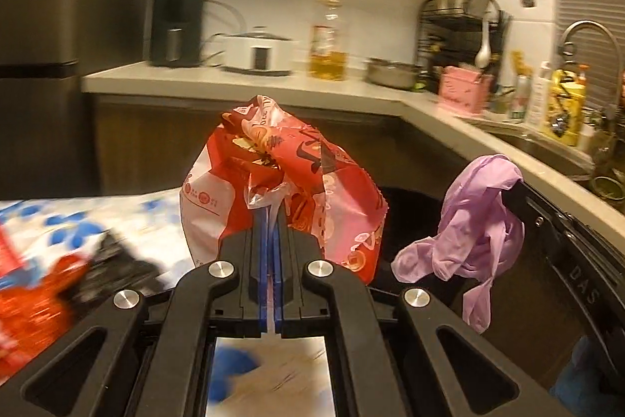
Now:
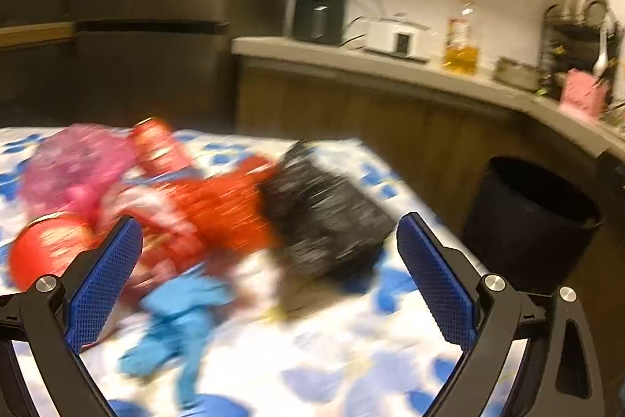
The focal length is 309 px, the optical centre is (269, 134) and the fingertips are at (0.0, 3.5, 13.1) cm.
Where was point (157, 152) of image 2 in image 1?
out of view
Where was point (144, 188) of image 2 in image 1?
out of view
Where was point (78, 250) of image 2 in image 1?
out of view
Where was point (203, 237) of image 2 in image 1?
[28, 351]
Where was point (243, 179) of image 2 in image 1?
[48, 291]
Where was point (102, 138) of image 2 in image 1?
out of view
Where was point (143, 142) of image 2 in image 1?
out of view
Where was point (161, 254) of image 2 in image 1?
[0, 371]
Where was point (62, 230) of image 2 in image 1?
out of view
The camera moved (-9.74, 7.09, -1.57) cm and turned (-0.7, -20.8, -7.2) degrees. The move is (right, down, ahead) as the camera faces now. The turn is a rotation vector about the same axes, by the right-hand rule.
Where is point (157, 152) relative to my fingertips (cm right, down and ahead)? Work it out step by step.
Match in image 1: out of view, so can't triangulate
Depth by eye ≈ 30.7 cm
Right of the camera ≈ -11.7 cm
Down from the camera ≈ 1.9 cm
Offset = (right, down, depth) − fingertips = (-11.7, 1.9, 30.7) − (0.0, 3.5, 13.1) = (-11.7, -1.6, 17.6) cm
Between the fingers? no
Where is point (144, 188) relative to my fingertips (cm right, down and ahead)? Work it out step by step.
Match in image 1: out of view, so can't triangulate
Depth by eye ≈ 23.2 cm
Right of the camera ≈ -10.1 cm
Down from the camera ≈ 4.3 cm
Offset = (right, down, depth) − fingertips = (-10.1, 4.3, 23.2) − (0.0, 3.5, 13.1) = (-10.1, 0.8, 10.1) cm
Between the fingers? no
